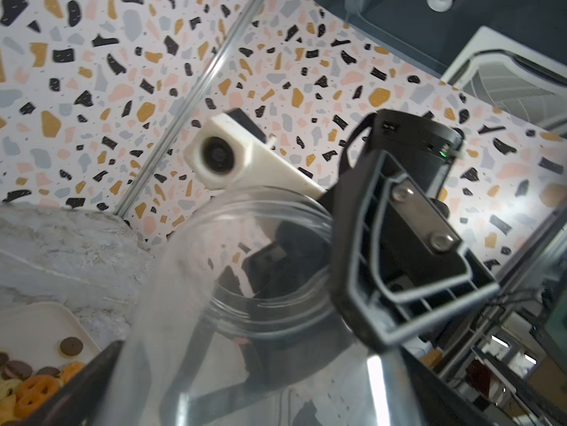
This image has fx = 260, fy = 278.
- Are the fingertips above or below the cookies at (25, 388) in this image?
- The fingertips appear above the cookies at (25, 388) in the image.
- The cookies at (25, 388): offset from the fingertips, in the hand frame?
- Move the gripper 25.8 centimeters to the left, 21.1 centimeters down and 10.7 centimeters forward.
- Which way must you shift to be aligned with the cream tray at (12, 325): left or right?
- I'd say left.
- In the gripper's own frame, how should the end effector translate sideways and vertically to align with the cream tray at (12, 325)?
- To center the cream tray at (12, 325) on the tool axis, the gripper moves 34.0 centimeters to the left and 21.2 centimeters down.
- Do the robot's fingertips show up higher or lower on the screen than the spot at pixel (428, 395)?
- The robot's fingertips are higher in the photo.
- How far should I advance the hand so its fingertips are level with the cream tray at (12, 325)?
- 18.7 centimeters ahead.
